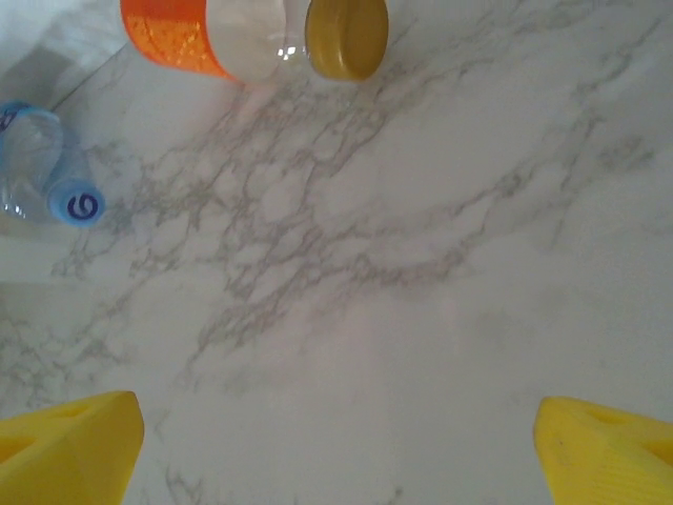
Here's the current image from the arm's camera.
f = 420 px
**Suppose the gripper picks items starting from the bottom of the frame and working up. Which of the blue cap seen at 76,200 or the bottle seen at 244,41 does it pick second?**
the bottle

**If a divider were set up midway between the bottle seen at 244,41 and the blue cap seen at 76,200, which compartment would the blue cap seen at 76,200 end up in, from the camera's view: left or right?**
left

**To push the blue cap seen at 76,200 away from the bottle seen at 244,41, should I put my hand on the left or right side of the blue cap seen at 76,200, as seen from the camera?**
right

